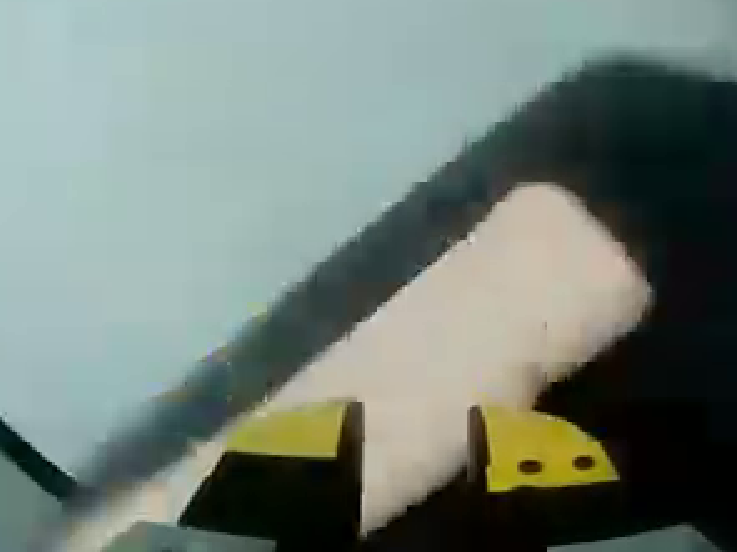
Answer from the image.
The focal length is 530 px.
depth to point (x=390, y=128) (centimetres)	46.7
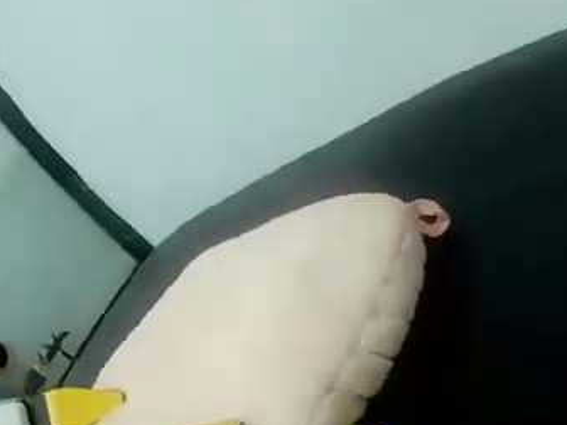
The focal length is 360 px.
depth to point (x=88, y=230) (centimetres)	87.8
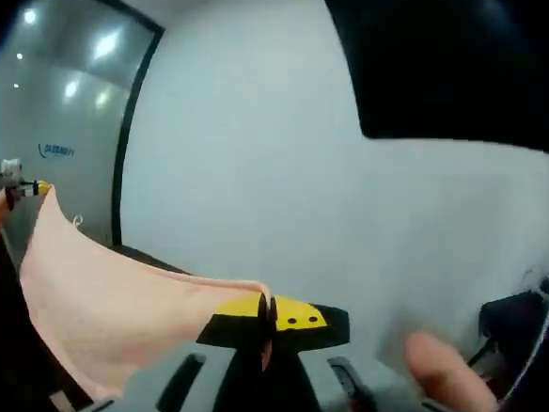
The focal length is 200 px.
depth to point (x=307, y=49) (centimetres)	55.5
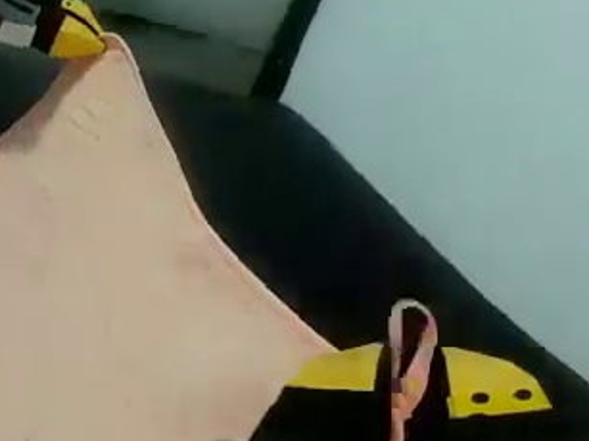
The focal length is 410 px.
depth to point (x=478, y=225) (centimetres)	47.6
